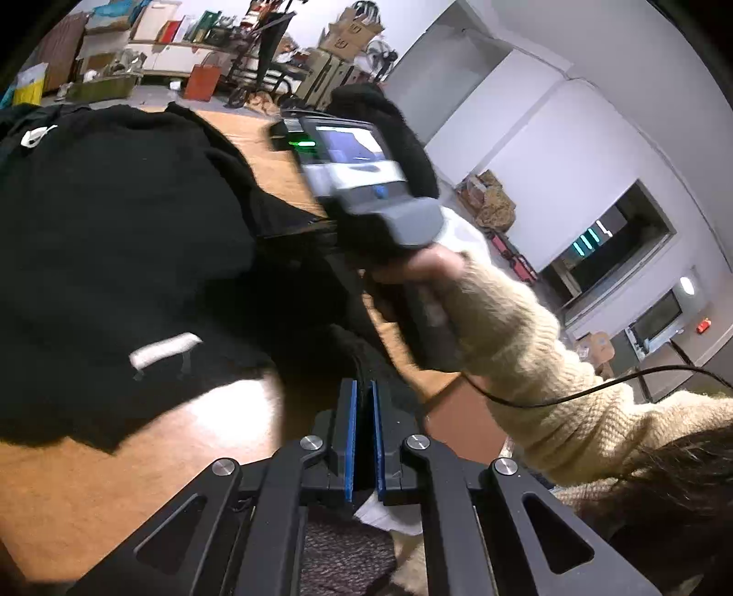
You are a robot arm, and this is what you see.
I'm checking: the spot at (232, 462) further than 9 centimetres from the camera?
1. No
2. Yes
1
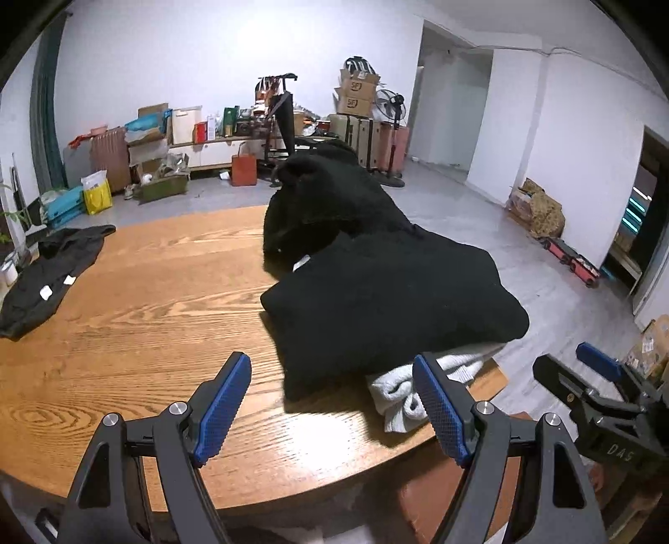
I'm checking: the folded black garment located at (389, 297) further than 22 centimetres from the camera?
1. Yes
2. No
1
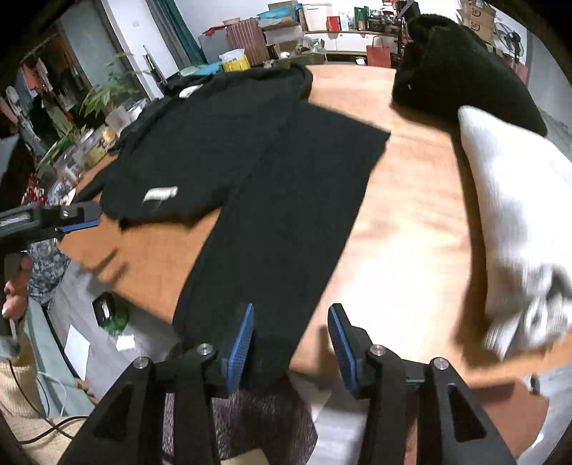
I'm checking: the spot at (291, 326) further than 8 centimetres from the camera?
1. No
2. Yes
2
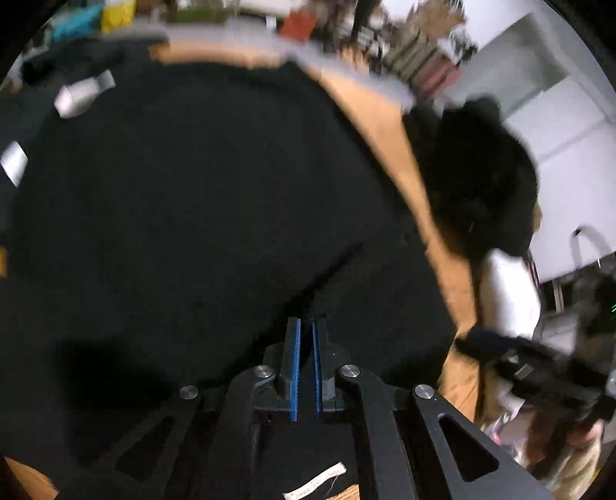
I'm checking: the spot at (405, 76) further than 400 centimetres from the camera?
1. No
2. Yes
1
